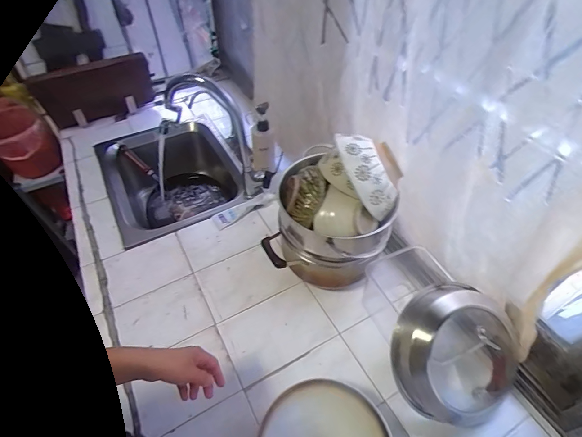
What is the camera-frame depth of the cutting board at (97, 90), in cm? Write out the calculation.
Edges: (29, 93), (148, 65)
Real size across the view ≈ 39.0 cm
Size in the image = √((148 − 29)² + (93 − 65)²) = 122 px
Focal length ≈ 340 px
Distance = focal length × real size / size in the image = 340 × 39.0 / 122 = 108.7 cm
